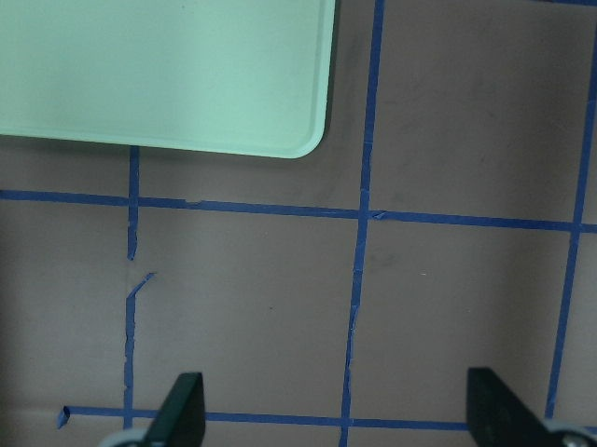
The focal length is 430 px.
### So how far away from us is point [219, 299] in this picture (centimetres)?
Approximately 47.3 cm

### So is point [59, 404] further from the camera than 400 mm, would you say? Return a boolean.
True

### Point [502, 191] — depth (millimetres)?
Approximately 470 mm

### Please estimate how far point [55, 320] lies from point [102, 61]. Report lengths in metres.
Approximately 0.278 m

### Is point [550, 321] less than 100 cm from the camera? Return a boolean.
True

